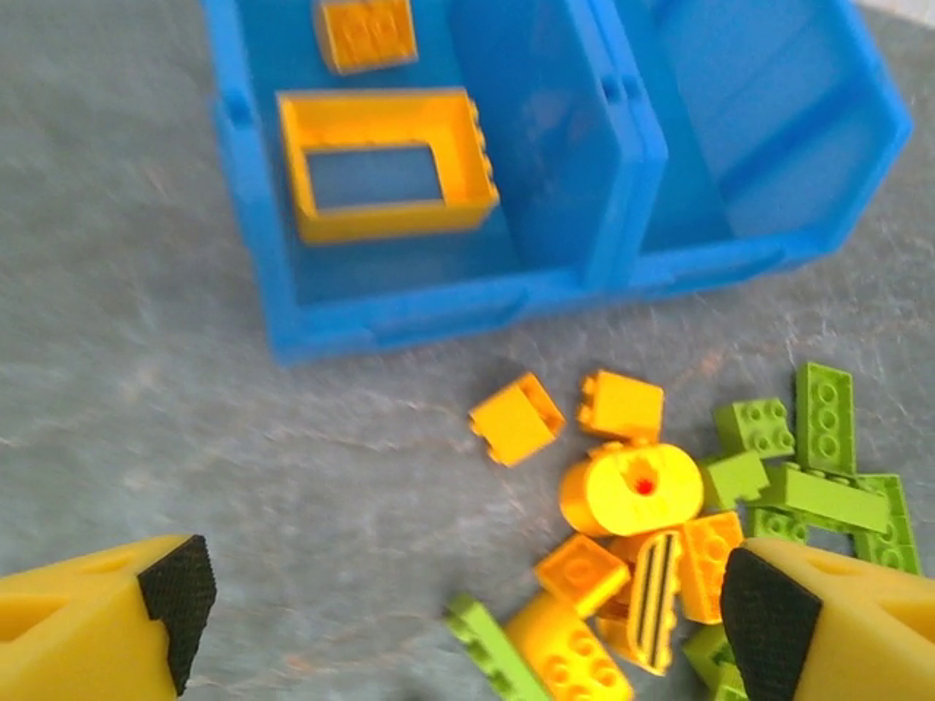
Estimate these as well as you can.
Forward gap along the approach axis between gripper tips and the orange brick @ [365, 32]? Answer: 283 mm
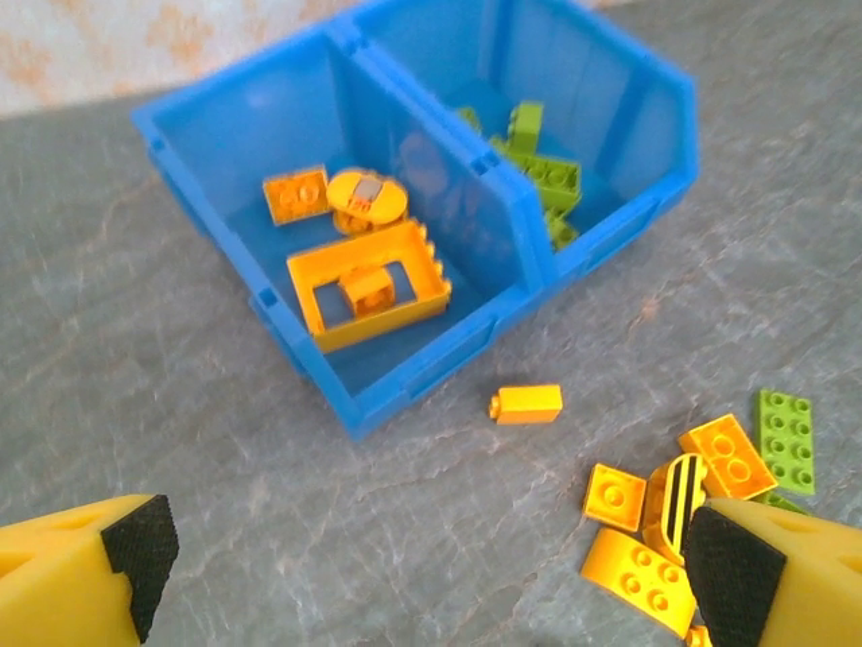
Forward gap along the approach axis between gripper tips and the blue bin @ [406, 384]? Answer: 196 mm
